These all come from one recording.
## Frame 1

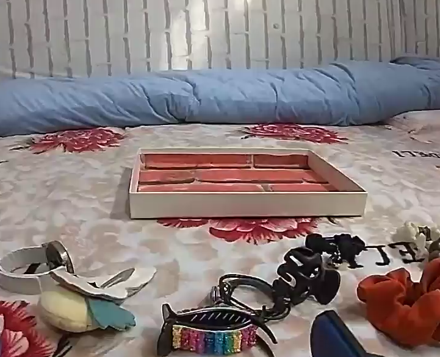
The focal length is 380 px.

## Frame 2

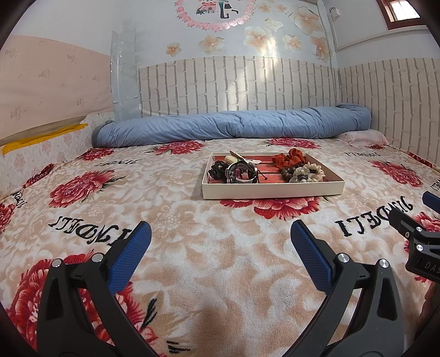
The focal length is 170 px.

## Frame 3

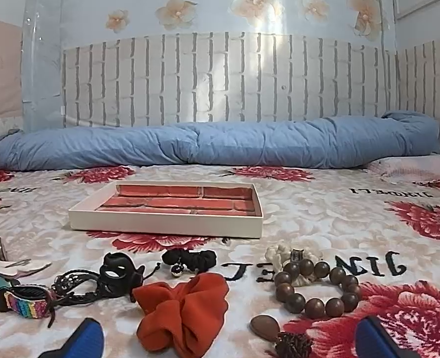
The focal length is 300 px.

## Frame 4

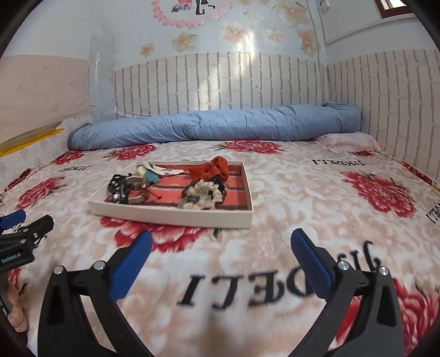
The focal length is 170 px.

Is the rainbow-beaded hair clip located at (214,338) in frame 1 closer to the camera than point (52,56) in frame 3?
Yes.
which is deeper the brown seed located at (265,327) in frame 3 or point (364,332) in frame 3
brown seed located at (265,327) in frame 3
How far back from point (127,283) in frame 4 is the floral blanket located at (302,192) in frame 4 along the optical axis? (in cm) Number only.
27.9
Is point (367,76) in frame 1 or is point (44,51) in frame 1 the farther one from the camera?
point (44,51) in frame 1
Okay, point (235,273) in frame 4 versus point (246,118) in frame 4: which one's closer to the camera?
point (235,273) in frame 4
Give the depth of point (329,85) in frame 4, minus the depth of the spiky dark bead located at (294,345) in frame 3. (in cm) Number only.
86.3
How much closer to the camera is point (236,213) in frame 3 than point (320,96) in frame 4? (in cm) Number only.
53.8
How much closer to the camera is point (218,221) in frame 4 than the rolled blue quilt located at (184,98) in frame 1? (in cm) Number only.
83.0
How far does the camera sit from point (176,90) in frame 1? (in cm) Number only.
109.7
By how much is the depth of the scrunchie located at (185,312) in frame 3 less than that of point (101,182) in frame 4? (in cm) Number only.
23.4
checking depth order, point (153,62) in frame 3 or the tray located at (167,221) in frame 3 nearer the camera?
tray located at (167,221) in frame 3
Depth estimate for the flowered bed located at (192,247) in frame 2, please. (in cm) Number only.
22.0
